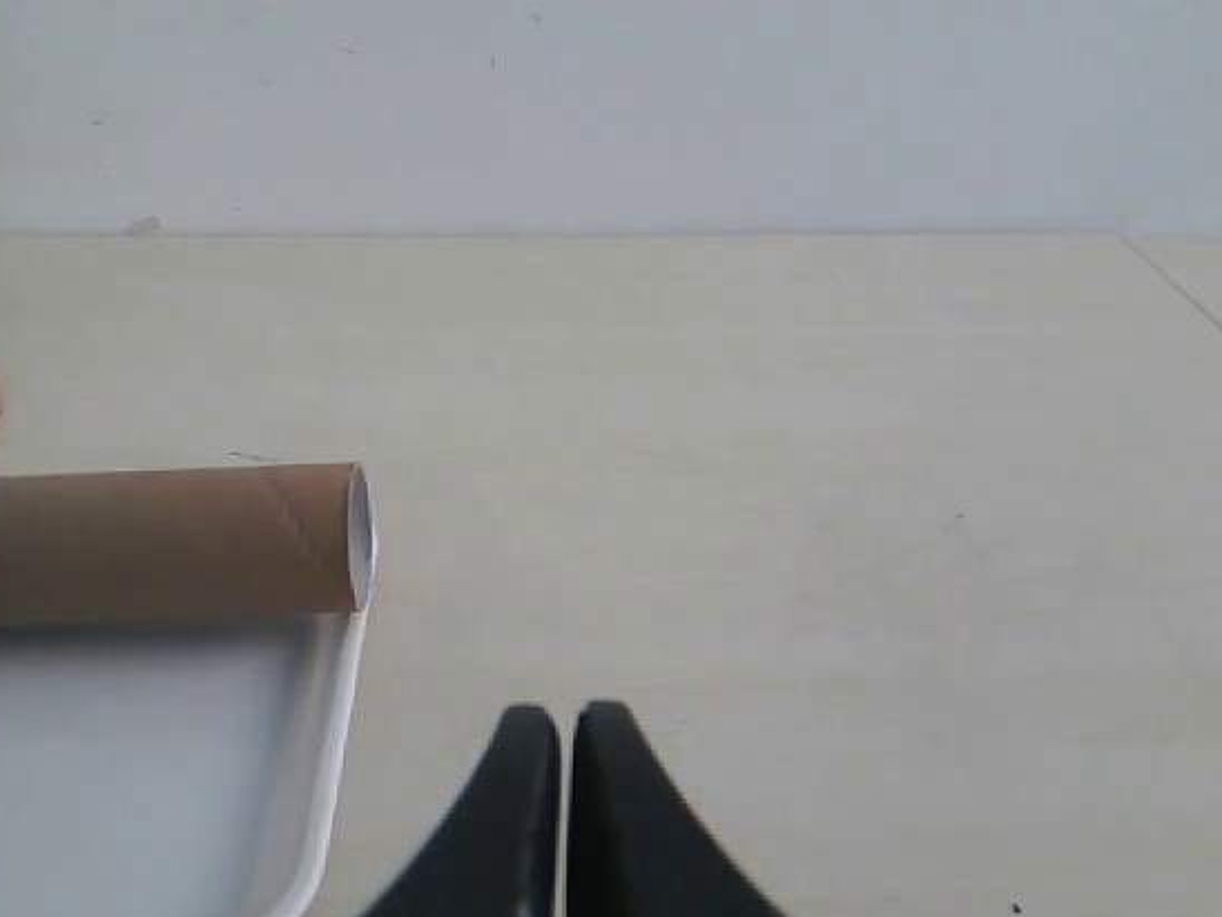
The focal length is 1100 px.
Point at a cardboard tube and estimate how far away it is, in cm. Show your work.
Position in the image: (195, 545)
Opposite edges: (115, 473), (122, 624)
Size in the image = sqrt((122 - 115)^2 + (624 - 473)^2) = 151 px
Real size: about 4.9 cm
Depth = focal length * real size / size in the image = 1100 * 4.9 / 151 = 35.7 cm
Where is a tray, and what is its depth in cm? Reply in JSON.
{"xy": [101, 804], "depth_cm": 32.6}
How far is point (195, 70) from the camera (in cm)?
59.8
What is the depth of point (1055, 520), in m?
0.44
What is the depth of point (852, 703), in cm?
36.0
